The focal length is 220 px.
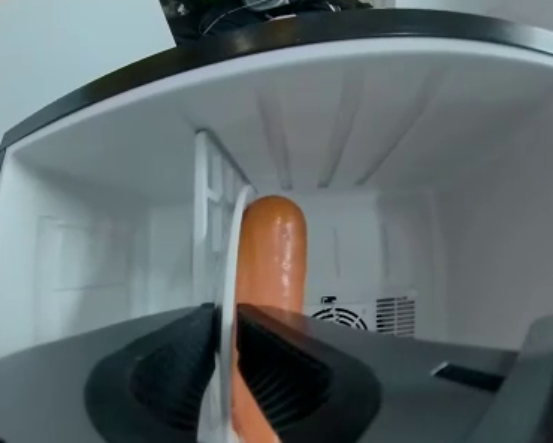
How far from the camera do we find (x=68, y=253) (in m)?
0.15

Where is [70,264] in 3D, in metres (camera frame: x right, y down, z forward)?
(-0.188, 0.047, 0.157)

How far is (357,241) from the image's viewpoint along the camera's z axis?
27.0 centimetres

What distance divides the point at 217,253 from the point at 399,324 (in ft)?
0.80

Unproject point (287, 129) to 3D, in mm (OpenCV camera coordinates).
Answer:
(8, -53, 126)

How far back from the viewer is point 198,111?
0.10m

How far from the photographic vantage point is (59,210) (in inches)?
5.58

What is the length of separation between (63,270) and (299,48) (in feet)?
0.80

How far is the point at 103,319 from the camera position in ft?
0.63

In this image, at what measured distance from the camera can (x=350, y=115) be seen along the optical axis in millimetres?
118

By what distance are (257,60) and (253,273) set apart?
4.68 inches

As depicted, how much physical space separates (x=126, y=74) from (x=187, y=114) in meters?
0.04

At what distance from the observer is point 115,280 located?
0.21 m

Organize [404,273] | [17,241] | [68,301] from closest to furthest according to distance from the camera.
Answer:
[17,241] → [68,301] → [404,273]

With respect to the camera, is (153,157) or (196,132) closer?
(196,132)

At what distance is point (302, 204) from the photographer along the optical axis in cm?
27.5

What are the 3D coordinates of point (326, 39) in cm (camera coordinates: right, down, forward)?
(2.3, -7.0, 7.4)

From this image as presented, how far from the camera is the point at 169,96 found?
0.08 meters

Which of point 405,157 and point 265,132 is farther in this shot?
point 405,157

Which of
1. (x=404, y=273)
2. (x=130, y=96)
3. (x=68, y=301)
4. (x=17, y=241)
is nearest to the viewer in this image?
(x=130, y=96)

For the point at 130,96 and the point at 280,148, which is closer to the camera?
the point at 130,96

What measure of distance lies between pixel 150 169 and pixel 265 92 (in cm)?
11.7

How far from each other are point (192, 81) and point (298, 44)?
0.154 feet
